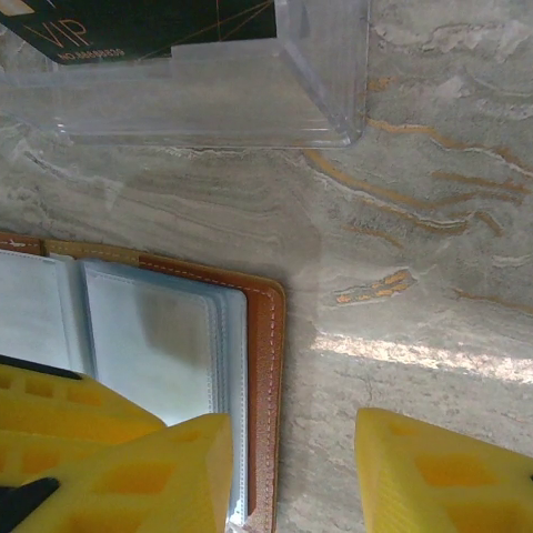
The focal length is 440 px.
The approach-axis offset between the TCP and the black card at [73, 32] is 2.5 in.
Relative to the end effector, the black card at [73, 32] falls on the left.
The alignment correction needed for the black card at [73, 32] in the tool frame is 2.3 in left and 3.1 in up.
